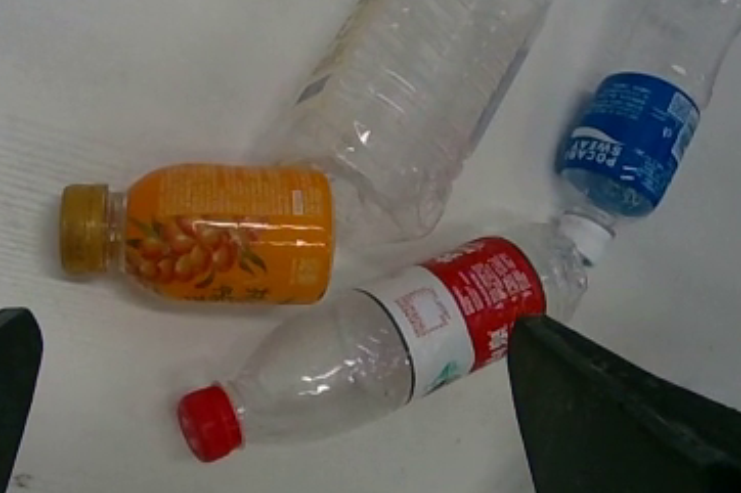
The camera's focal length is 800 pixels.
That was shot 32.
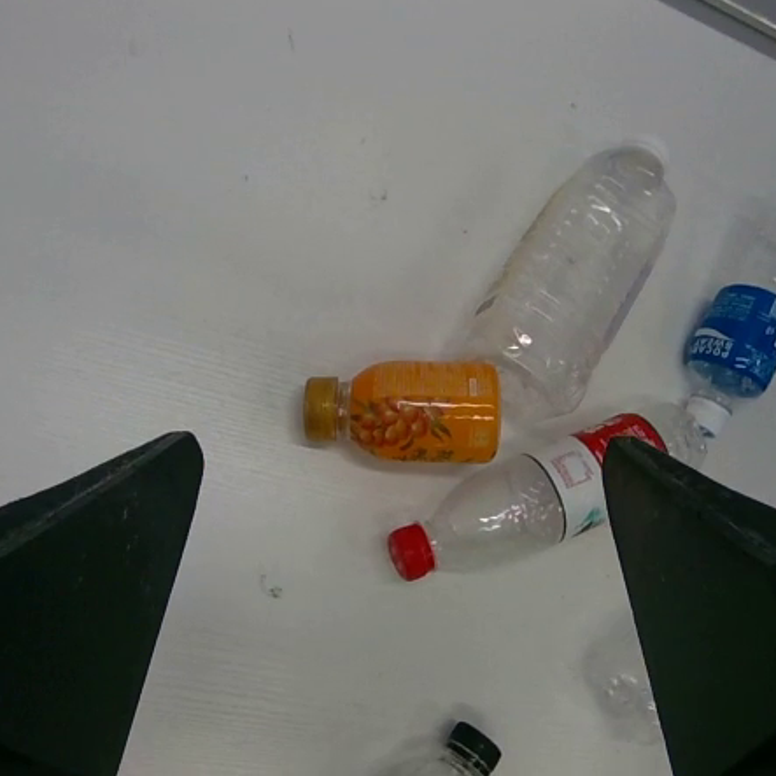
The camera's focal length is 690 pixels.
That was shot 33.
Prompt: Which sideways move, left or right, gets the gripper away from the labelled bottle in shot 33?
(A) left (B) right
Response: (A)

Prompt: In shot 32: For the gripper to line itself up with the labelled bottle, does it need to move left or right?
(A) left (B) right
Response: (A)

